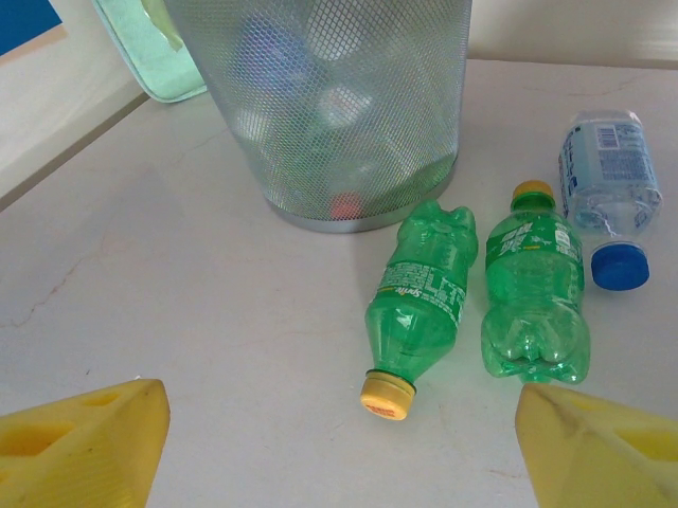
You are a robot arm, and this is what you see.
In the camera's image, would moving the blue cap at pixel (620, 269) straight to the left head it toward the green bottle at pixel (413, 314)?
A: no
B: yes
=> B
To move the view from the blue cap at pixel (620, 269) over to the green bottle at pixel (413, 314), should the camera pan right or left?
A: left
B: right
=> A
